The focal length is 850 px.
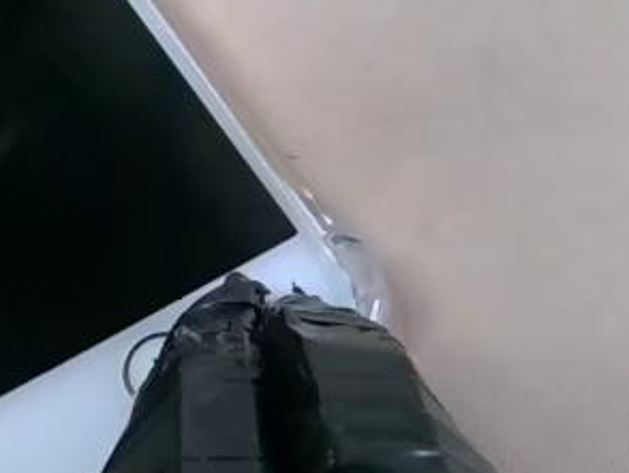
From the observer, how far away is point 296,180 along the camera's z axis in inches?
4.84

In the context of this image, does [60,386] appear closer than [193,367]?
No

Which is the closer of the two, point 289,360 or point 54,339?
point 289,360

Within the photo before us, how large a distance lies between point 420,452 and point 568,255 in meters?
0.061

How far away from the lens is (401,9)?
13.6 centimetres

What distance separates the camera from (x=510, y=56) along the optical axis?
0.132 metres

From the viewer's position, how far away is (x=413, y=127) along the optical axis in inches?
5.04

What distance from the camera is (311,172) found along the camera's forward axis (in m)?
0.125

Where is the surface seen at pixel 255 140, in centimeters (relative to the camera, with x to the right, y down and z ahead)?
(-0.9, -1.4, 12.5)

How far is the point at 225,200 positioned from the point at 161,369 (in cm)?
4.5

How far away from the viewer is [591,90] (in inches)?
5.08

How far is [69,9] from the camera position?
5.26 inches

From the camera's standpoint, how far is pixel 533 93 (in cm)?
12.9

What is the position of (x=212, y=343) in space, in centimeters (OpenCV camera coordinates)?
(-1.0, 1.0, 7.8)

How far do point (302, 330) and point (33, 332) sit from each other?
0.156ft

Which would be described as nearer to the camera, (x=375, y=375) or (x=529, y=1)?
(x=375, y=375)

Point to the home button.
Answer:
(144, 364)

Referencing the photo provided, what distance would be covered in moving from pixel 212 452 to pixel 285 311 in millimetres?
27
